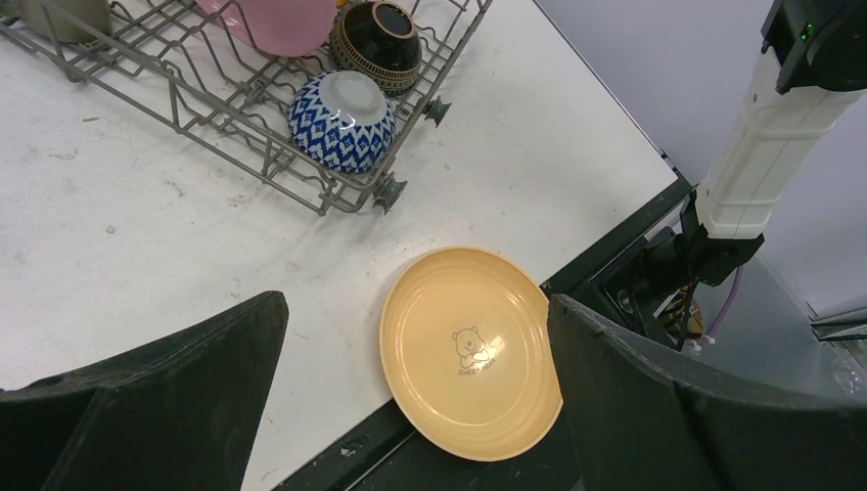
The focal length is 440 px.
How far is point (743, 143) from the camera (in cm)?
37.3
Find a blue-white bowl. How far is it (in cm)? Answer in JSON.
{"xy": [341, 112], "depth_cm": 42.2}
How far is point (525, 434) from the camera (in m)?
0.404
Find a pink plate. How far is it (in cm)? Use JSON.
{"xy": [290, 25], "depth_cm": 43.8}
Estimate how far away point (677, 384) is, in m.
0.074
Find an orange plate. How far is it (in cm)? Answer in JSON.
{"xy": [464, 348], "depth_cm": 43.1}
